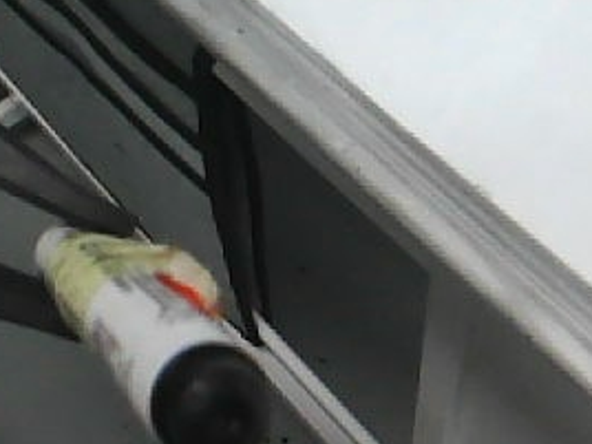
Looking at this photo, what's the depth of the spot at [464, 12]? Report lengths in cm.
28.2
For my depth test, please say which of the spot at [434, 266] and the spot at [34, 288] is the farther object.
spot at [434, 266]
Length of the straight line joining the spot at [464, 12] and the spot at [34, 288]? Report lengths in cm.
13.7
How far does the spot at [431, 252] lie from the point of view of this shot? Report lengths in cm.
28.5
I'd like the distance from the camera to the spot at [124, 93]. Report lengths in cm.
60.2
